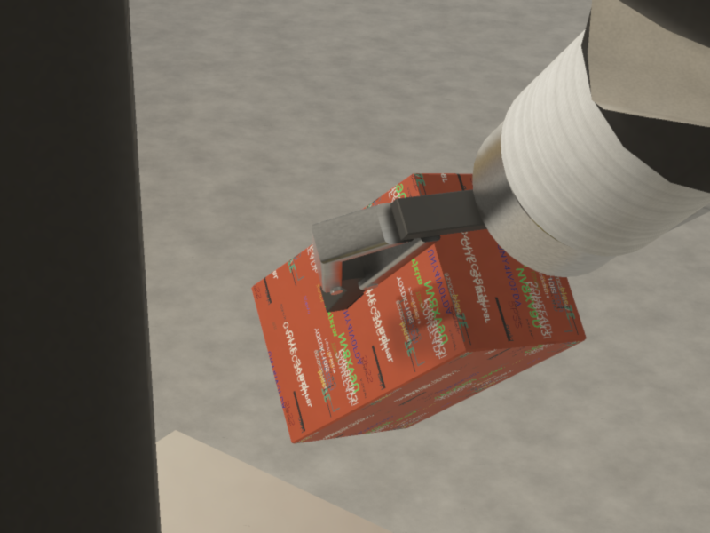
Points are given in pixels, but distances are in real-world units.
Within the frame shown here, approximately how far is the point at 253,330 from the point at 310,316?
146.6 cm

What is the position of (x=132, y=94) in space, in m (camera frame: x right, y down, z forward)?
(-0.037, -0.029, 0.248)

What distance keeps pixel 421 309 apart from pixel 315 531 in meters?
0.149

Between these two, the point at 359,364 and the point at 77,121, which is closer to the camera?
the point at 77,121

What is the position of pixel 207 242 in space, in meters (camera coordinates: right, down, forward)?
(-0.235, -0.039, 2.350)

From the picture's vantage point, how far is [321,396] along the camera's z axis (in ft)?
2.121

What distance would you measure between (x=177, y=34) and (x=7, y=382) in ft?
10.097

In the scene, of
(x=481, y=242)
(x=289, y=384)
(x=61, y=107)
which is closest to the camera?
(x=61, y=107)

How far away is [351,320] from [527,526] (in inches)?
45.72

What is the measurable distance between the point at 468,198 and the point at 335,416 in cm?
15.1

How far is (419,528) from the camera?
172.2 centimetres

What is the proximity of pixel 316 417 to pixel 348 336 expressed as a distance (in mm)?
44

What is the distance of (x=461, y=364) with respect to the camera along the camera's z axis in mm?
594

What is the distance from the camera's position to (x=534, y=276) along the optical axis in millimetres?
612

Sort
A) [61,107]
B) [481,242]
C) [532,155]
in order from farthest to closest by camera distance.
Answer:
1. [481,242]
2. [532,155]
3. [61,107]

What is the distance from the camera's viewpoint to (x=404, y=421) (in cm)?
68.7

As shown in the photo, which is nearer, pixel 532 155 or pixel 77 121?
pixel 77 121

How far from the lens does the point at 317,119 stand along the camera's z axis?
2.843 metres

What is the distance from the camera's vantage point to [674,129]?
1.391 ft

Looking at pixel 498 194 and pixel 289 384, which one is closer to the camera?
pixel 498 194

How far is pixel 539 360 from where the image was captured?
0.631m

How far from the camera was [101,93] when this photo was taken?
226 mm

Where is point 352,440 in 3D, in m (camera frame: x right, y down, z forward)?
(-0.003, 0.220, 1.876)
